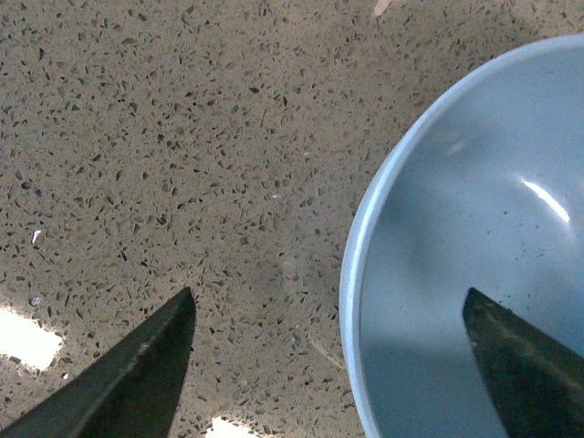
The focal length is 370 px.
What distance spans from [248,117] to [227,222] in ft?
0.124

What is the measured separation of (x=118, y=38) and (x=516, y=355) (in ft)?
0.487

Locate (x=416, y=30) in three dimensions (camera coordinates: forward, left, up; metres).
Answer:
(0.140, -0.048, 0.075)

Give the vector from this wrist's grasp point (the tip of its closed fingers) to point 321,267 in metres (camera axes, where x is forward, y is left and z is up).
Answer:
(0.029, -0.002, 0.006)

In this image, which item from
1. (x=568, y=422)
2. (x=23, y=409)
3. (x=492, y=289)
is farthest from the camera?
(x=492, y=289)

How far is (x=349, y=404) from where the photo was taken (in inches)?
5.16

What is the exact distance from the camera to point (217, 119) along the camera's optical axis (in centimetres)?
12.7

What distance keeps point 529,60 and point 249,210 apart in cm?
8.9

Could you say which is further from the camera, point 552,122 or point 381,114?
point 381,114

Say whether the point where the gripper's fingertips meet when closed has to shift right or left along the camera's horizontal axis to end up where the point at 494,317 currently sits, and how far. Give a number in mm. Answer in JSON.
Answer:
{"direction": "right", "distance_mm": 39}

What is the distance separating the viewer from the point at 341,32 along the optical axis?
13.5 centimetres

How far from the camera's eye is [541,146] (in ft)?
0.409

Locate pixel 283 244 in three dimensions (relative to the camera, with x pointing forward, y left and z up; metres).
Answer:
(0.129, 0.003, -0.007)

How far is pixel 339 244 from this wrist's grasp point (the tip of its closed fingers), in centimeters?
3.5

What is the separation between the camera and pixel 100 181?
120mm

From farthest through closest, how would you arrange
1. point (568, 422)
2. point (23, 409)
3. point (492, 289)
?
point (492, 289) > point (23, 409) > point (568, 422)

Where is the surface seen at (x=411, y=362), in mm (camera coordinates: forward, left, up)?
(127, -42, -48)

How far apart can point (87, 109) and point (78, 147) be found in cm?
1.3

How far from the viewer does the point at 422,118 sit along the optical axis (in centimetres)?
7.7

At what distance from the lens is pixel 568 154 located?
124 mm

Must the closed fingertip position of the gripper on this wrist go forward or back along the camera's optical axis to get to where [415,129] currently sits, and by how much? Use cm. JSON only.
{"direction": "back", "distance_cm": 2.5}

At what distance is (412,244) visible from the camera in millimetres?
134

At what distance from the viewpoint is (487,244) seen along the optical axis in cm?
13.9

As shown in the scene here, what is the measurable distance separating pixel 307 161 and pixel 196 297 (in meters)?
0.061

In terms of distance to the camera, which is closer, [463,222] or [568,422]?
[568,422]

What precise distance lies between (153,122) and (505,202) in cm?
13.2

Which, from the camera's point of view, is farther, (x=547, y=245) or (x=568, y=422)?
(x=547, y=245)
